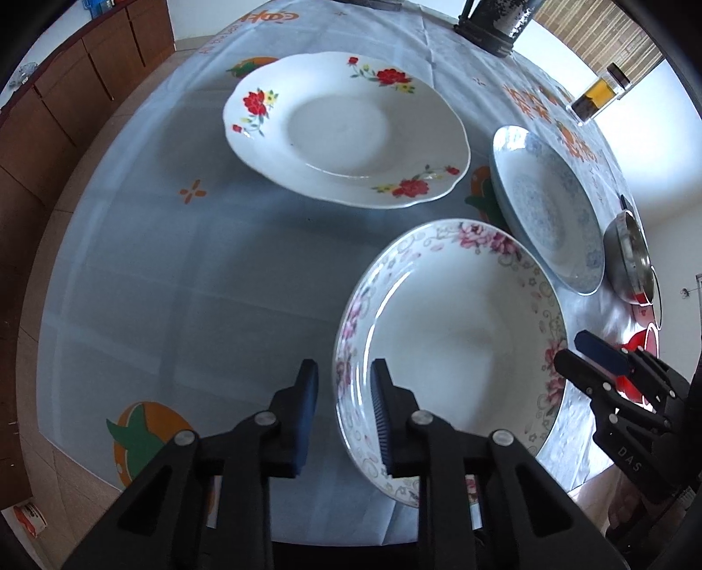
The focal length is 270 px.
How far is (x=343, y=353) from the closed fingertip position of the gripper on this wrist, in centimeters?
1.5

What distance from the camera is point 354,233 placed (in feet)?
0.53

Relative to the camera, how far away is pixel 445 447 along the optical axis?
0.06 meters

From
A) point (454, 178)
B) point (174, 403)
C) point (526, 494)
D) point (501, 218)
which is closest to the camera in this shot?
point (526, 494)

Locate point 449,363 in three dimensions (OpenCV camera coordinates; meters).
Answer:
(0.067, 0.040, 0.156)

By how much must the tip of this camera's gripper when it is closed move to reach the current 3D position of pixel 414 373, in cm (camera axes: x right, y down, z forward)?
(4.2, 0.9, 1.9)

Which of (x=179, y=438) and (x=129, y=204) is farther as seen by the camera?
(x=129, y=204)

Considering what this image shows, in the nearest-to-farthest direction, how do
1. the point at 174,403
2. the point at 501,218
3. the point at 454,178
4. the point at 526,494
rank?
the point at 526,494 < the point at 174,403 < the point at 454,178 < the point at 501,218

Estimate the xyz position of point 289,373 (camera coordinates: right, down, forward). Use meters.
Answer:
(-0.029, 0.040, 0.140)

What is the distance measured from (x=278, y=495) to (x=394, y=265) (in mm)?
150

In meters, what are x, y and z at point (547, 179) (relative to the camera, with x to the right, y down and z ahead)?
(0.226, -0.132, 0.210)

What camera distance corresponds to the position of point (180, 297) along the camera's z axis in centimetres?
13.6

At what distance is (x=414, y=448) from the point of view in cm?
6.9

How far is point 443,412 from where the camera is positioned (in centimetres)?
14.8

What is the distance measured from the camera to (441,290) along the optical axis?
161 millimetres

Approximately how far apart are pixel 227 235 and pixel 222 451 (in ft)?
0.40

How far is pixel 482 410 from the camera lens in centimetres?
15.3

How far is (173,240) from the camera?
141 millimetres

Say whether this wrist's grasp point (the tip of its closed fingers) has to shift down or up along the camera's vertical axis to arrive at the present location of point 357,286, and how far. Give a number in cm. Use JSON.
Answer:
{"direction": "up", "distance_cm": 4.1}

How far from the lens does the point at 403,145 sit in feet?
0.59

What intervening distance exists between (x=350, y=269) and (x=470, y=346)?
0.305 feet

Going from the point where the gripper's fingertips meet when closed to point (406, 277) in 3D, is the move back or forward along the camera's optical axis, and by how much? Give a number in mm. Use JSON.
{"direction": "forward", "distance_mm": 19}

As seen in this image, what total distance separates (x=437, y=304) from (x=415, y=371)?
4.3cm

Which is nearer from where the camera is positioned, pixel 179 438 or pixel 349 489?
pixel 179 438

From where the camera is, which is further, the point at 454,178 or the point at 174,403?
the point at 454,178

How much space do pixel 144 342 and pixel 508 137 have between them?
334 mm
